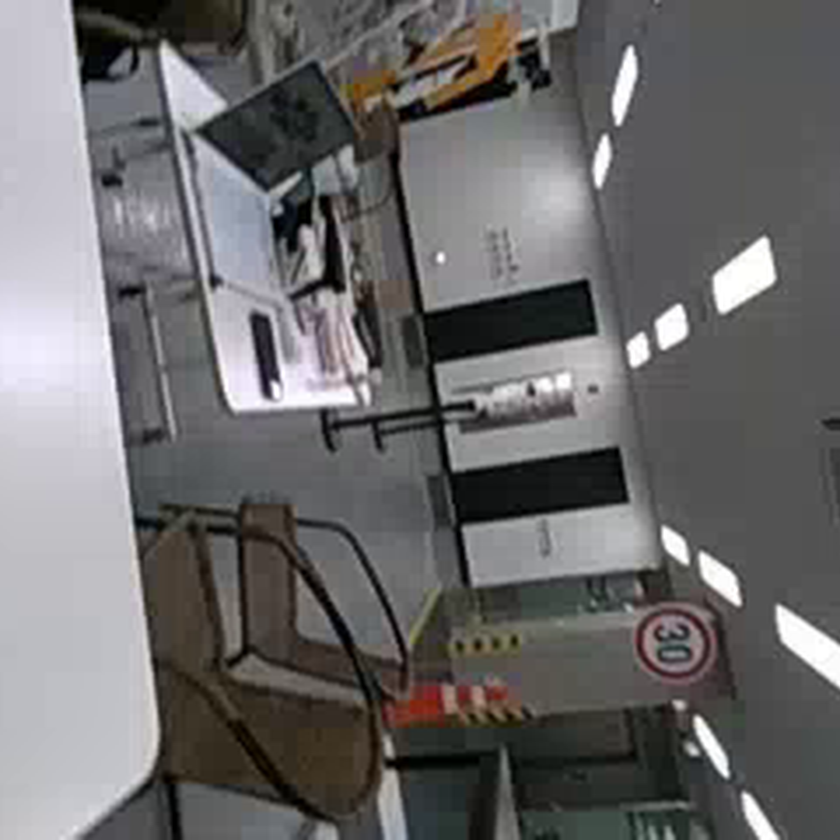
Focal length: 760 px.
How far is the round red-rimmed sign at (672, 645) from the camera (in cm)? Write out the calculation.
Actual size ≈ 44.3 cm
Opposite edges: (635, 645), (715, 645)
Apparent size = 715 − 635 = 80 px
Depth = focal length × actual size / apparent size = 760 × 44.3 / 80 = 420.9 cm
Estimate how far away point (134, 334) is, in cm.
251.0
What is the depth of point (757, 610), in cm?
580.1
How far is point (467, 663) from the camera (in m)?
7.81
